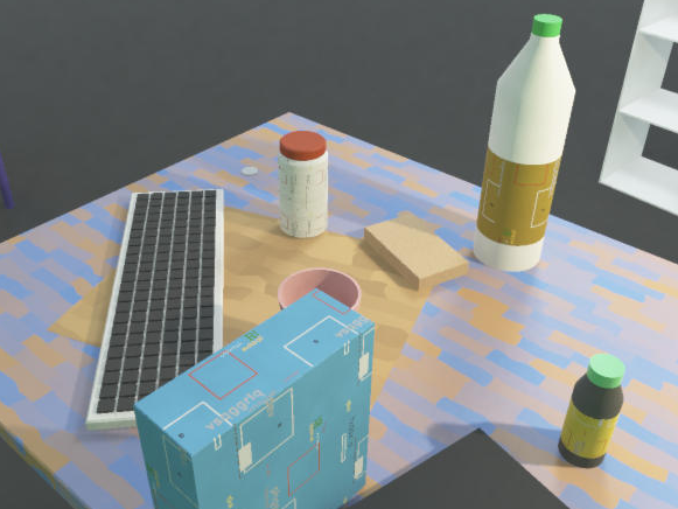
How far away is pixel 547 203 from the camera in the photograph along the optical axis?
35.56 inches

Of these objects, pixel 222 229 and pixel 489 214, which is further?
pixel 222 229

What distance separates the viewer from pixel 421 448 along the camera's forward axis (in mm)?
711

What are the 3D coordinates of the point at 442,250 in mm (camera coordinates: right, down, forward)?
(133, -5, 947)

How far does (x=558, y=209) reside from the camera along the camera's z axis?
2.38 meters

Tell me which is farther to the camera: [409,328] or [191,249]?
[191,249]

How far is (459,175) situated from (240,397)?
2137mm

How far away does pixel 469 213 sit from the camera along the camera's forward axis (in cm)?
106.0

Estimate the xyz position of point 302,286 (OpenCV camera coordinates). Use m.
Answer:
(-0.039, 0.034, 0.790)

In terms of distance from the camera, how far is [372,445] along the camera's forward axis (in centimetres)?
71.4

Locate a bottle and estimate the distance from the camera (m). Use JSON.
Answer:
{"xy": [524, 151], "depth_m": 0.849}

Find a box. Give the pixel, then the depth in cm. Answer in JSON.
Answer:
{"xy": [263, 430], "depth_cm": 50.7}

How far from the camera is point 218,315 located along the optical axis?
84.5 centimetres

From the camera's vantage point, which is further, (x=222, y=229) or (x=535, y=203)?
(x=222, y=229)

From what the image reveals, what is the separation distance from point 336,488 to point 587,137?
245.9 cm

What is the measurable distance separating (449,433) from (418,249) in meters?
0.29

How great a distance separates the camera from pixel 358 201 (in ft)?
3.55

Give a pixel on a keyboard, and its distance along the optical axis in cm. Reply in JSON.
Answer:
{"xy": [160, 300], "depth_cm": 86.1}

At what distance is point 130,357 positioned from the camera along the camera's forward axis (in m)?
0.79

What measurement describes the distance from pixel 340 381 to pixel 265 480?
9.0cm
